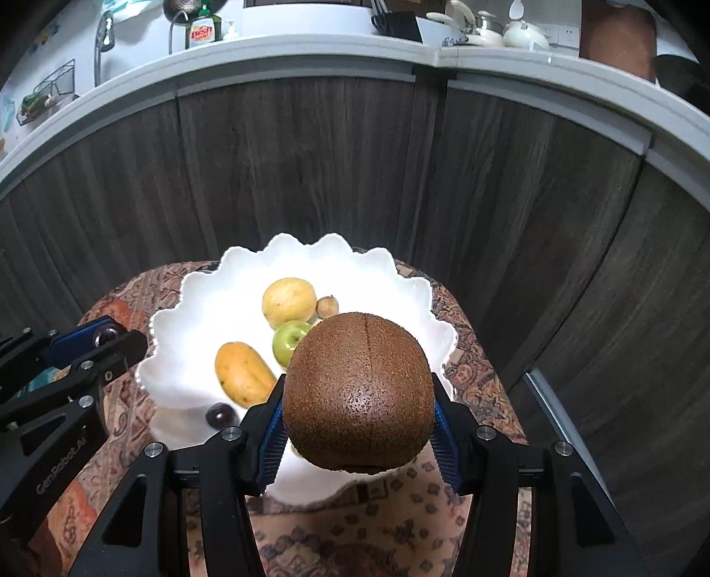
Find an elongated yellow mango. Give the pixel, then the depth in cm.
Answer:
(243, 374), 22.1 cm

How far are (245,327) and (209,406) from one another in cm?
10.2

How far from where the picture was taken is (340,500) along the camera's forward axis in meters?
0.177

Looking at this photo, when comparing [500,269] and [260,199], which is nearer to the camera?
[500,269]

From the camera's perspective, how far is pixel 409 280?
0.285 m

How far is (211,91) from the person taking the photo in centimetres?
30.8

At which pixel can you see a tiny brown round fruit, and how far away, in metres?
(328,306), 0.305 metres

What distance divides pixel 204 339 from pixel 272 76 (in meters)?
0.388

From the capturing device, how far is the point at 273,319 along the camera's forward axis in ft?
0.888

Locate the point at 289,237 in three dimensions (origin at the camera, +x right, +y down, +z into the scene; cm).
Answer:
(-7.9, -6.2, 32.7)

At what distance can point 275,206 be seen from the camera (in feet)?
1.583

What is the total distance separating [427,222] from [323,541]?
555mm

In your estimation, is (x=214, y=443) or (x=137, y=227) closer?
(x=214, y=443)

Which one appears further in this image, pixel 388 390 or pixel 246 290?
pixel 246 290

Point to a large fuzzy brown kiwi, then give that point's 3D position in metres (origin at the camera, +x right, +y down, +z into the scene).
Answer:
(358, 397), at (0.001, 0.031, 0.075)

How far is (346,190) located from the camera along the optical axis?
1.662 feet

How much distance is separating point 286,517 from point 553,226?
40.1cm

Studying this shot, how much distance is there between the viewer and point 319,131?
0.416 meters

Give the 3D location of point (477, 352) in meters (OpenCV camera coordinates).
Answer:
(0.140, 0.071, 0.292)

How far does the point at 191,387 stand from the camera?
221 mm
